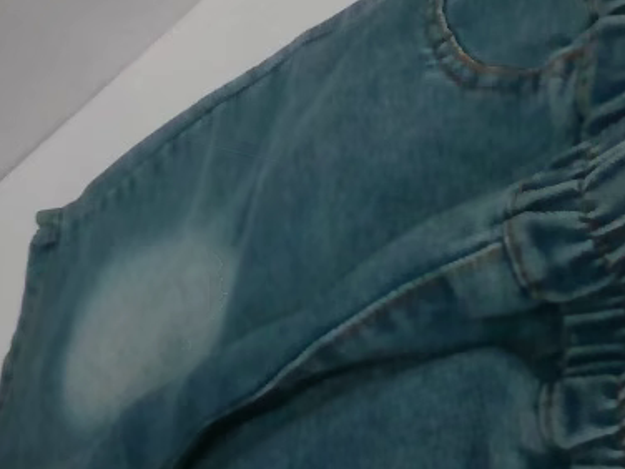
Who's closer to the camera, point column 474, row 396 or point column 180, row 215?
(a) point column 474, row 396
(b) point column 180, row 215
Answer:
(a)
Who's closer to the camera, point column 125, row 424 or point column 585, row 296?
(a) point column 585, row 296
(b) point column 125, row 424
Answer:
(a)
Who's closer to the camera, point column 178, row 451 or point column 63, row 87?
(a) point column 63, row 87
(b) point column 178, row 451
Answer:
(b)
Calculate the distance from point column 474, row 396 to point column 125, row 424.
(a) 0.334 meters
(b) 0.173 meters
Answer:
(b)
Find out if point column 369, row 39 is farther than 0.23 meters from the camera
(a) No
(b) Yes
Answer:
(b)
